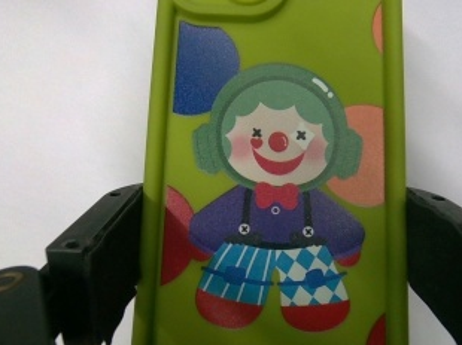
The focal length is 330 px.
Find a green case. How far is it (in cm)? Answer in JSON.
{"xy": [274, 278], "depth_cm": 7.7}
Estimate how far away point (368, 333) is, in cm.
7.6
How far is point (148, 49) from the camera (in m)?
0.16
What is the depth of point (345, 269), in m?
0.08
